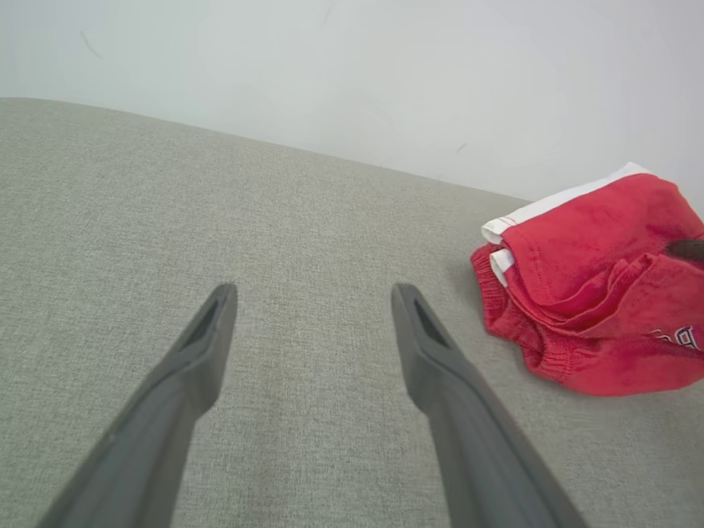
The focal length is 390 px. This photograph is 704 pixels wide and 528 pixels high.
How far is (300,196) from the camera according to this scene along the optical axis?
0.339 metres

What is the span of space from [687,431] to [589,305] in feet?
0.403

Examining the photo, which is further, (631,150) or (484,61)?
(631,150)

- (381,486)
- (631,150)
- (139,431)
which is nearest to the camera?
(139,431)

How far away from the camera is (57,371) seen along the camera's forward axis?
0.173 metres

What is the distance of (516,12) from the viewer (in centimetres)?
52.5

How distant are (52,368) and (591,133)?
0.763 metres

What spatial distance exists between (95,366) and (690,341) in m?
0.343

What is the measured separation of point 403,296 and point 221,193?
251 mm

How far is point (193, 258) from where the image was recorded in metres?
0.245

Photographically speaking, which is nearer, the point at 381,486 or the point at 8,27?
the point at 381,486

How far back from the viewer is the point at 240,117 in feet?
1.838

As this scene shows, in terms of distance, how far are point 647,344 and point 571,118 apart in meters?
0.491

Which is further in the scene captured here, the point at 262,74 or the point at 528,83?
the point at 528,83

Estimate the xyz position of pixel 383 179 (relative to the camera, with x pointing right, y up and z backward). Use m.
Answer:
(0.032, 0.092, -0.429)

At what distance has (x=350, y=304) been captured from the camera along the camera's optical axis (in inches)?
10.18

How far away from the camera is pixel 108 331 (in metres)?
0.194

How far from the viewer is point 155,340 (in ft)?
0.651

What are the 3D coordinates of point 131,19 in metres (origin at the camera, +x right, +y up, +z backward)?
(-0.287, 0.320, -0.460)

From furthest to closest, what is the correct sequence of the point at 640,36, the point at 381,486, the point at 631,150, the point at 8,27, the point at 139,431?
the point at 631,150
the point at 640,36
the point at 8,27
the point at 381,486
the point at 139,431

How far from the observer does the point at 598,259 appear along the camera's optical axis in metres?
0.270

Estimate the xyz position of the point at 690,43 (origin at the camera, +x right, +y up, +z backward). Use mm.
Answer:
(490, 320, -580)
